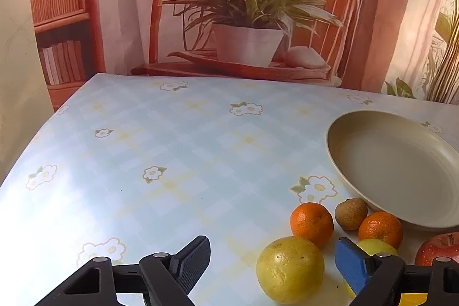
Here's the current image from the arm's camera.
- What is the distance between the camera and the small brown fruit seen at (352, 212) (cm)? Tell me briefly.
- 22.5 centimetres from the camera.
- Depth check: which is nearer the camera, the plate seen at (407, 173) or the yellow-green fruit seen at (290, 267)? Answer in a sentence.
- The yellow-green fruit sits closer.
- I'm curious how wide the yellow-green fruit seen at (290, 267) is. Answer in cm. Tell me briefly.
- 4.4 centimetres
